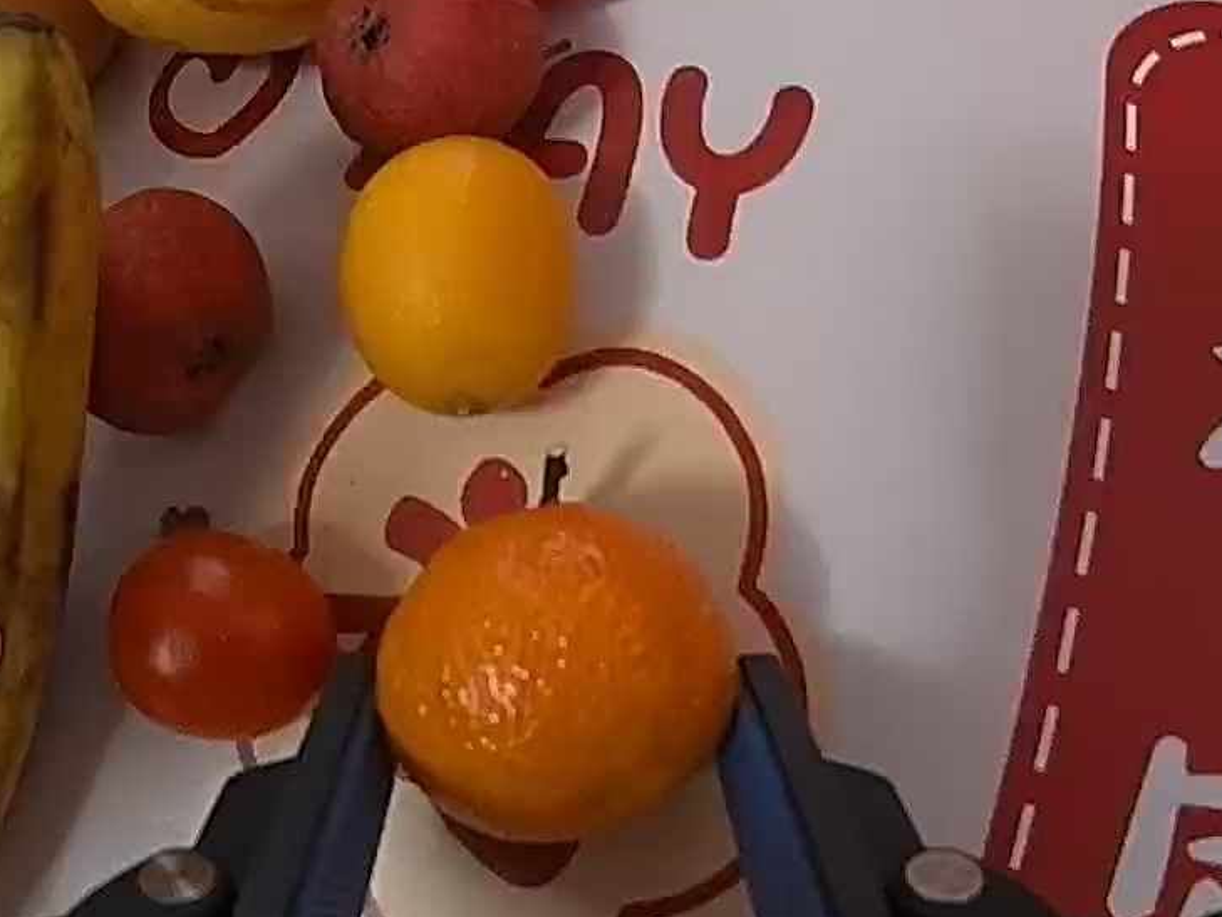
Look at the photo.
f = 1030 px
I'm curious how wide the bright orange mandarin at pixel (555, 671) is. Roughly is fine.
Somewhere near 4 centimeters.
